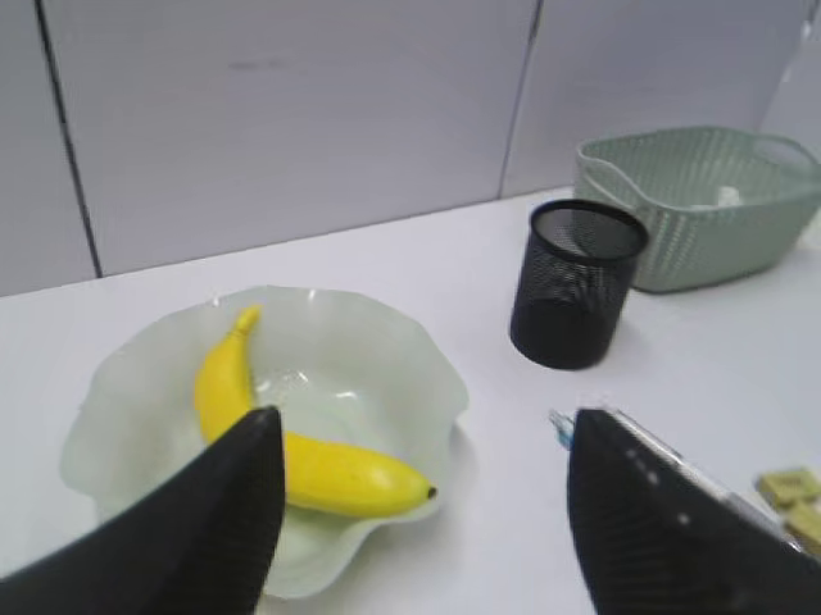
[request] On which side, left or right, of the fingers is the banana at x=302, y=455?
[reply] left
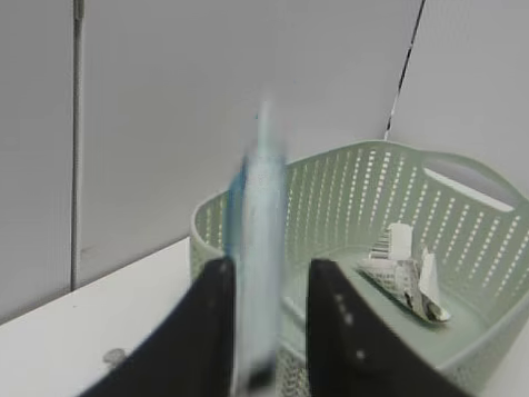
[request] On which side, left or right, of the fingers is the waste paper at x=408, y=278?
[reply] right
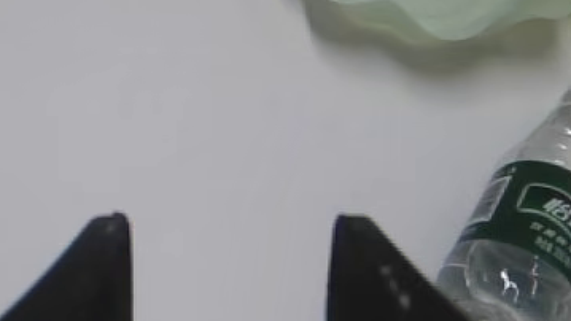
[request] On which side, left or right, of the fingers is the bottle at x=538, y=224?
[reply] right
